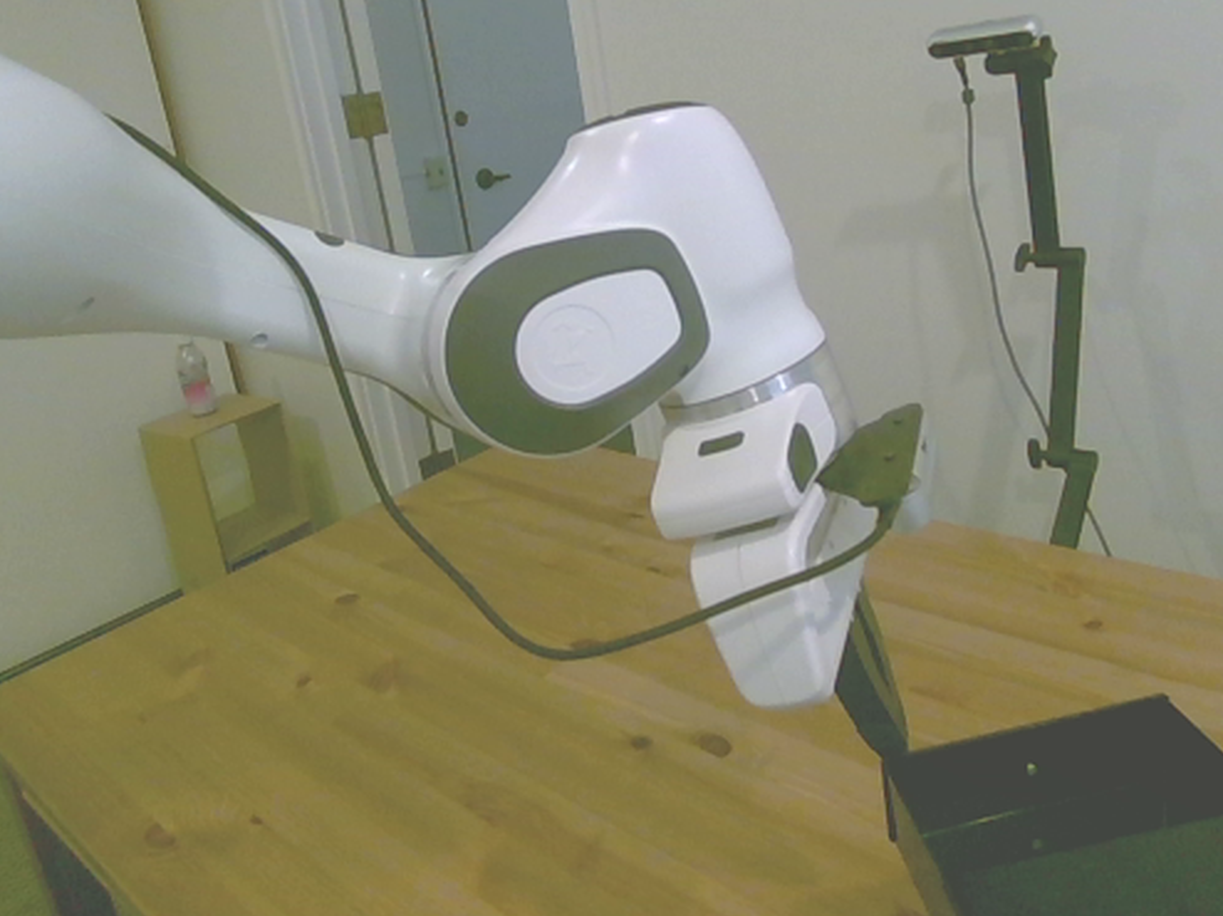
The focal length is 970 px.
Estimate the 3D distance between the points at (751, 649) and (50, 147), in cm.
31.5
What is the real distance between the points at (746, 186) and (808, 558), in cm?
16.5
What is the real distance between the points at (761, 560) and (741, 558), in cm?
0.9
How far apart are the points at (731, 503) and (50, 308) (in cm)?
26.3
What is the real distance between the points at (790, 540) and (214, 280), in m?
0.28
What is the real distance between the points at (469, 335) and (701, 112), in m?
0.14
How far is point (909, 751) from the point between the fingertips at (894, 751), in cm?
1.4
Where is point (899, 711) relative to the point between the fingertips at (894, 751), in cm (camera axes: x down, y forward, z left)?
-2.4, -0.8, -0.1
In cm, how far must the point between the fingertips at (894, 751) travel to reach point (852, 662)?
6.9
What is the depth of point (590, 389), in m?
0.38
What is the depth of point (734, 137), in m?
0.43
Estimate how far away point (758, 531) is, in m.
0.40
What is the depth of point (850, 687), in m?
0.48
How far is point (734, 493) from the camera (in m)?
0.39
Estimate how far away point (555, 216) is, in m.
0.40
